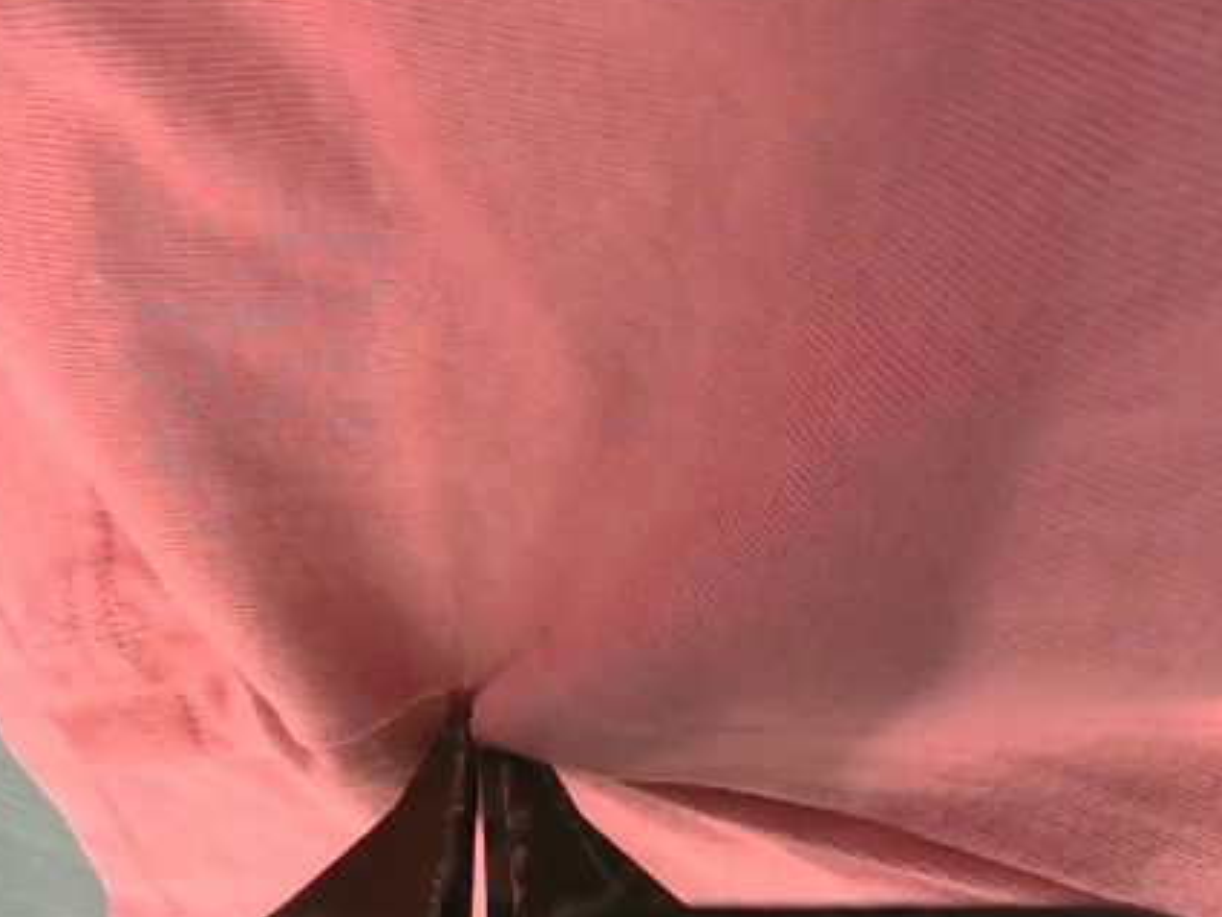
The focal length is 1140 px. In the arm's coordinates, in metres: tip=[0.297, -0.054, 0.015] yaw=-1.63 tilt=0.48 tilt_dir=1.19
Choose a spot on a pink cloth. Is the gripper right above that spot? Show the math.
Pink cloth: at (834, 359)
Where the gripper would land: (499, 728)
Error right in the picture ≈ 0.033 m
Error up in the picture ≈ 0.064 m
Picture right, in the arm's axes = (cos(yaw), sin(yaw)) = (cos(-1.63), sin(-1.63)) = (-0.059, -0.998)
Picture up, in the arm's axes = (-sin(yaw), cos(yaw)) = (0.998, -0.059)
Move = error right * picture right + error up * picture up = 0.033 * (-0.059, -0.998) + 0.064 * (0.998, -0.059) = (0.062, -0.037) m
Goal = tip + move = (0.297, -0.054) + (0.062, -0.037) = (0.359, -0.091) m
Length of the move = sqrt(0.062^2 + (-0.037)^2) = 0.072 m
Lined up (within 0.02 m)? 0.072 >= 0.02, so no
